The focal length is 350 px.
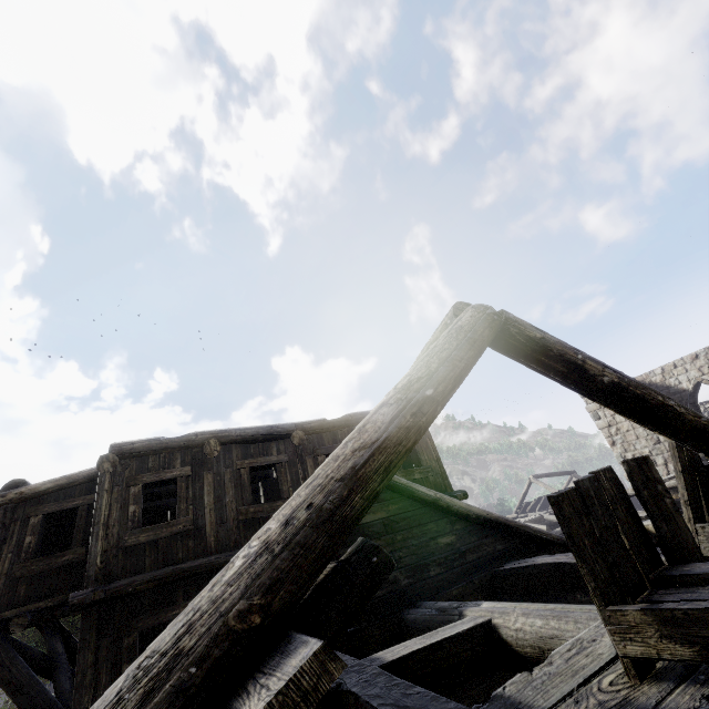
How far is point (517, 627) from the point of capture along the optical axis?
3695mm

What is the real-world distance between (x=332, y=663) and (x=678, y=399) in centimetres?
2473

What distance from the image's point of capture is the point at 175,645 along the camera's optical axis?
1.56m

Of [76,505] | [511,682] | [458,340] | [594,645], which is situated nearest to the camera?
[511,682]

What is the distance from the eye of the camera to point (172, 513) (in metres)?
14.5

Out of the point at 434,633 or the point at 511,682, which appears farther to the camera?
the point at 434,633

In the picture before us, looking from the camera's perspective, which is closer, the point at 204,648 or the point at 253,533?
the point at 204,648

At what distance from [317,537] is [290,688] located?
2.32 feet

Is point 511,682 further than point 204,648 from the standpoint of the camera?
Yes

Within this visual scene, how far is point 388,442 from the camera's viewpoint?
2439 millimetres

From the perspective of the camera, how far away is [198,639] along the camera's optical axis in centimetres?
156

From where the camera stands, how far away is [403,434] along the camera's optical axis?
2.52m

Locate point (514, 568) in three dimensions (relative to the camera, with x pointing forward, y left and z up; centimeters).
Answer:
(630, -284, -381)

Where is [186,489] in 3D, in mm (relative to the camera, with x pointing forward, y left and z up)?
(8273, 3917, -3141)

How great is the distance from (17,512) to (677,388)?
90.4 ft

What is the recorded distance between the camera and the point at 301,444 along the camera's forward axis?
993cm

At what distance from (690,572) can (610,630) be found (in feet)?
2.05

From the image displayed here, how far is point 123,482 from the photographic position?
25.9 feet

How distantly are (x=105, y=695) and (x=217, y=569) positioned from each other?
7.21 metres

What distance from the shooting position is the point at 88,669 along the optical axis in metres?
6.15

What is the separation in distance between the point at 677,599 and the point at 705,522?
150cm

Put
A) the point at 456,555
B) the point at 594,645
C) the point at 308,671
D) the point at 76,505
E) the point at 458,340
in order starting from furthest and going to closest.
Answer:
the point at 76,505, the point at 456,555, the point at 458,340, the point at 594,645, the point at 308,671

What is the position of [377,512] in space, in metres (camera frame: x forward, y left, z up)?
(7.10, -0.45, -3.16)
